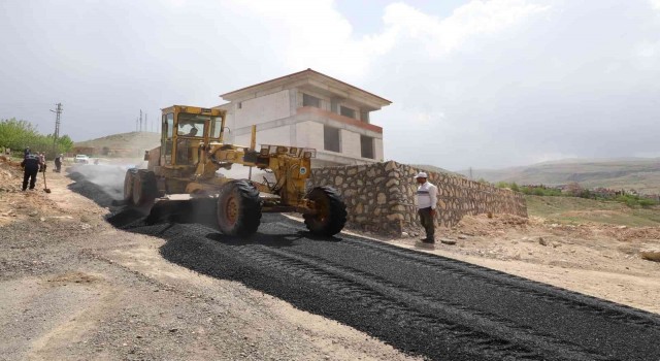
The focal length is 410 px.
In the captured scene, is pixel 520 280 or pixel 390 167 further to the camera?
pixel 390 167

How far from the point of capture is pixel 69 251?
6.64 metres

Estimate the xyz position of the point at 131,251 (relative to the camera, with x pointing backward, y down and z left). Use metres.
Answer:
(-6.59, 1.13, 3.17)

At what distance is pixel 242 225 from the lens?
711cm

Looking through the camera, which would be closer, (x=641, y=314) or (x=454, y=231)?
(x=641, y=314)

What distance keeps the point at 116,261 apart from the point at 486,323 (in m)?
4.98

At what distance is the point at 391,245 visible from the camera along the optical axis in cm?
799

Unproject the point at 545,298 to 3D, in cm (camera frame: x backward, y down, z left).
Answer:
(-502, 143, -261)

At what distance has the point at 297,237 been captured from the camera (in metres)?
7.86

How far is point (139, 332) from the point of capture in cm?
362

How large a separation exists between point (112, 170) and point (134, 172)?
830cm

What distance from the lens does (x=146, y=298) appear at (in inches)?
175

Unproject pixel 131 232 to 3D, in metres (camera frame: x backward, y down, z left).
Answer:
(-8.33, 1.05, 4.00)

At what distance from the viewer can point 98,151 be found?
65188 mm

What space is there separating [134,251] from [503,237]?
8976 millimetres

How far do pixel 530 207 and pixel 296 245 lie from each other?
81.8 ft

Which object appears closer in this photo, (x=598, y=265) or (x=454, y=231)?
(x=598, y=265)

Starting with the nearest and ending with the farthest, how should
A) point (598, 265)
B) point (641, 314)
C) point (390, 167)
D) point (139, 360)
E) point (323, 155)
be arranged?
point (139, 360), point (641, 314), point (598, 265), point (390, 167), point (323, 155)

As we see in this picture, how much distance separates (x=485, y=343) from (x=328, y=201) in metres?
4.89

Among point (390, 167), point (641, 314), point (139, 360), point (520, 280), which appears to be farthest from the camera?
point (390, 167)

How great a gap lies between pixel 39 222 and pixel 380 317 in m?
8.02

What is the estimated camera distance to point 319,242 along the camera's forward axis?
740 centimetres

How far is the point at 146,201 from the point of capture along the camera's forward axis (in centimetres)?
1095
